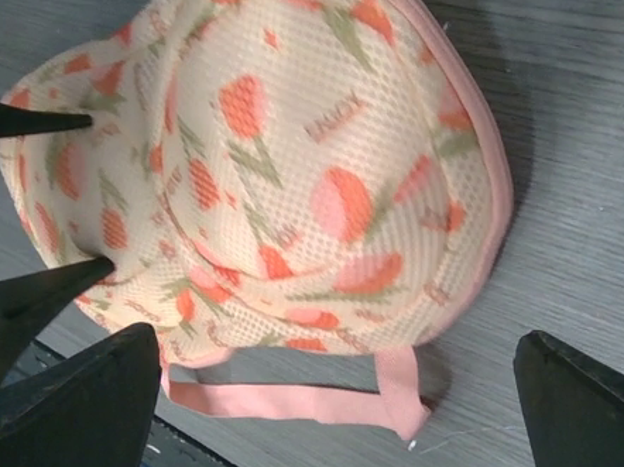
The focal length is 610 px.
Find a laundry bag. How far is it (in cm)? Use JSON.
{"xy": [283, 175], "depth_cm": 21.5}
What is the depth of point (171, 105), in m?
0.24
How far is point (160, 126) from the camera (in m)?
0.26
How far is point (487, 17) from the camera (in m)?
0.20
